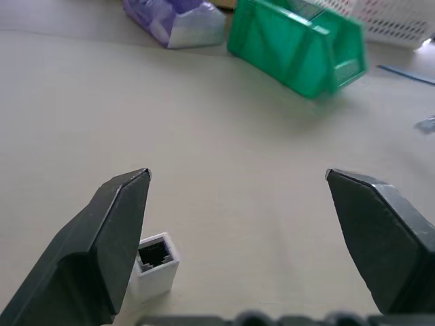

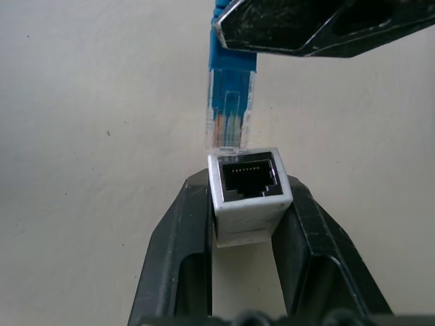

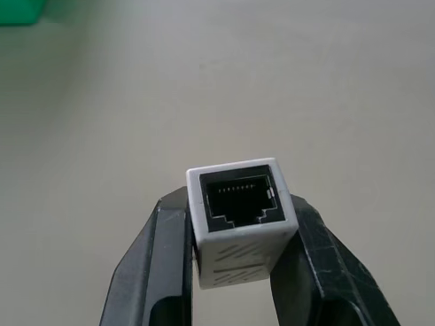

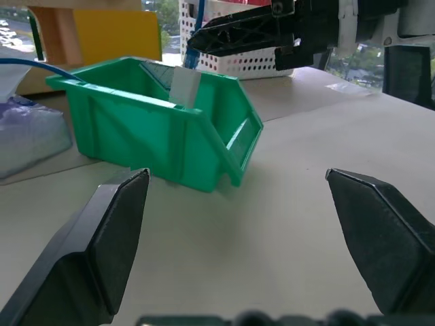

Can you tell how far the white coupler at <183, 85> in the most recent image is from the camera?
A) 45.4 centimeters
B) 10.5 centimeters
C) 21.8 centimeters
C

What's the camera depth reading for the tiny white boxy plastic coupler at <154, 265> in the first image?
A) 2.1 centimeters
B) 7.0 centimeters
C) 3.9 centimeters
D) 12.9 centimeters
D

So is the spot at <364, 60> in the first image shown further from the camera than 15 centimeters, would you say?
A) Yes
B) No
A

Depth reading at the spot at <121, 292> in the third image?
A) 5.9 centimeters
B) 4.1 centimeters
A

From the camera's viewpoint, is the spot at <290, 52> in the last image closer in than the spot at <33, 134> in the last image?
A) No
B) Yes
B

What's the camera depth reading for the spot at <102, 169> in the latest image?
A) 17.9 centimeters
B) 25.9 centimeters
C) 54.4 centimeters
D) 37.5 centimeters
B

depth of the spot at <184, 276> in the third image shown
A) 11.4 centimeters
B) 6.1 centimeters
B

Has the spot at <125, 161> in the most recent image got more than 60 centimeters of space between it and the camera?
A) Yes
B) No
B

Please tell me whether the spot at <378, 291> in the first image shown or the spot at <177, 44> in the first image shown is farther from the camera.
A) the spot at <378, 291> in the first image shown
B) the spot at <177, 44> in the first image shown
B

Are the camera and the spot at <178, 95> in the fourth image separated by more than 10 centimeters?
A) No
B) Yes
B

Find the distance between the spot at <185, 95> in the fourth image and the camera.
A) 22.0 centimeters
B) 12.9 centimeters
A

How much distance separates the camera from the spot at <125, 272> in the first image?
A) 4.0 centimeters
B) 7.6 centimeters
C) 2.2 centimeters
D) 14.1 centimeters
B

